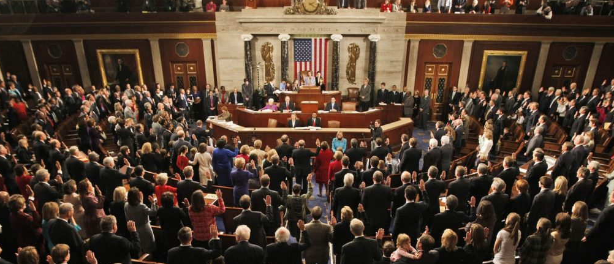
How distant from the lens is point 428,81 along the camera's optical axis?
14.2 metres

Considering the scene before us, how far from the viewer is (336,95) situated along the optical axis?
42.7 feet

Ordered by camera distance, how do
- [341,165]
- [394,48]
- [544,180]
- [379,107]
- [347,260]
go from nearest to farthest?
1. [347,260]
2. [544,180]
3. [341,165]
4. [379,107]
5. [394,48]

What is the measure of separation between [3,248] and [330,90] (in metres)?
11.5

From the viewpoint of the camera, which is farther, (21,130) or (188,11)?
(188,11)

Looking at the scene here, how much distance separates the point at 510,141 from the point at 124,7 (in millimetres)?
14187

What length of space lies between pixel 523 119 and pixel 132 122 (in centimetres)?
1060

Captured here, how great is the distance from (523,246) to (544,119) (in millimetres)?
5201

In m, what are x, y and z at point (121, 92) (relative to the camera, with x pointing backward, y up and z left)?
(-13.11, 1.46, 6.82)

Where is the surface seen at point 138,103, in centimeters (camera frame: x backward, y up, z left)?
(-1172, 94, 553)

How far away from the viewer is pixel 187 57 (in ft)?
46.5

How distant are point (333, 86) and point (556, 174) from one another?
29.2 ft

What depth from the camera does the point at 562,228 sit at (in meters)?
3.97

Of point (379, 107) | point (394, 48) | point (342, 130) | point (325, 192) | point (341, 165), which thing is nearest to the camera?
point (341, 165)

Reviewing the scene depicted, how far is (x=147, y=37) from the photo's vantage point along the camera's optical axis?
13821mm

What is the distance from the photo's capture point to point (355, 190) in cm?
520

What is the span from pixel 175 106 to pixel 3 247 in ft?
27.1

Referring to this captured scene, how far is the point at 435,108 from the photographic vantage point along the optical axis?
14.3 meters

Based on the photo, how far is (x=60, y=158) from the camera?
22.2 ft

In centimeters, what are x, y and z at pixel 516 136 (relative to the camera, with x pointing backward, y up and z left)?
(-1013, -14, -594)

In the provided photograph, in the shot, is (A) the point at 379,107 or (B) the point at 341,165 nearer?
(B) the point at 341,165

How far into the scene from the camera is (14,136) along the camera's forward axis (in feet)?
30.8
